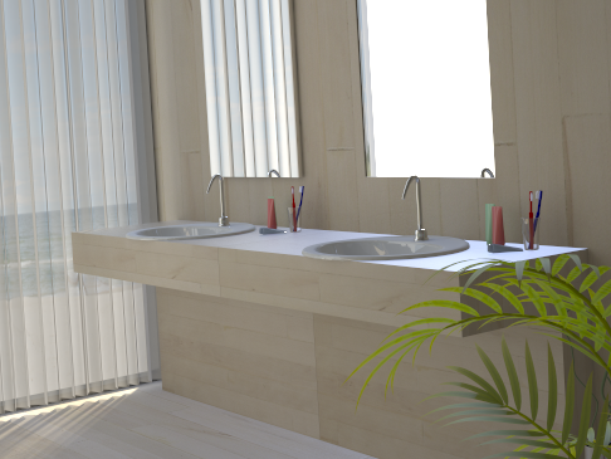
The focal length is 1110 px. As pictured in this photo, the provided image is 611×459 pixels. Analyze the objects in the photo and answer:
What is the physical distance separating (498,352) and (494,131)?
696 millimetres

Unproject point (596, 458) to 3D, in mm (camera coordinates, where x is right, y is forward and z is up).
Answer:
(455, 1753, -356)

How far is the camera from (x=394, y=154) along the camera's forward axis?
3.93m

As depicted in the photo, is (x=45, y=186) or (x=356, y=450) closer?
(x=356, y=450)

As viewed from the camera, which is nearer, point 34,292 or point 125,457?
point 125,457

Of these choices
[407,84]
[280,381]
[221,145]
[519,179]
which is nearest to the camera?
[519,179]

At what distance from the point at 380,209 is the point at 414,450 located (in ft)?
2.79

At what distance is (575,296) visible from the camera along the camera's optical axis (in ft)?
5.38

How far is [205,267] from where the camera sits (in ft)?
13.2

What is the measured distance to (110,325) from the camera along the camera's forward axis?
511 centimetres

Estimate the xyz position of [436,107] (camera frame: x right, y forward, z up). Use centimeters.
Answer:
(44, 373, 41)

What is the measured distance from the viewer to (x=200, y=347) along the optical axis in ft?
16.0

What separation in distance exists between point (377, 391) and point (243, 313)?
0.86 m

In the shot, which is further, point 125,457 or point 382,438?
point 125,457

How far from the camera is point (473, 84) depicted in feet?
11.8

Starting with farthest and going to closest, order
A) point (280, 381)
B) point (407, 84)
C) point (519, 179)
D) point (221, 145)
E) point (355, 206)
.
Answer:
point (221, 145) > point (280, 381) > point (355, 206) > point (407, 84) > point (519, 179)

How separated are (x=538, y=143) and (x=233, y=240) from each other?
49.5 inches

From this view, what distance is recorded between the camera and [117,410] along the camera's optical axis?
16.0ft

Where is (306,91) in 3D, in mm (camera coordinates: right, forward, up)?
(3, 4306, 539)

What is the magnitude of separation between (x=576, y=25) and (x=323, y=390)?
170cm

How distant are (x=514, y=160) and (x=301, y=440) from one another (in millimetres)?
1442

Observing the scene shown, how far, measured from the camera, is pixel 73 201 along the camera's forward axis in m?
4.97

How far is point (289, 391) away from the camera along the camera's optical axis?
4369 millimetres
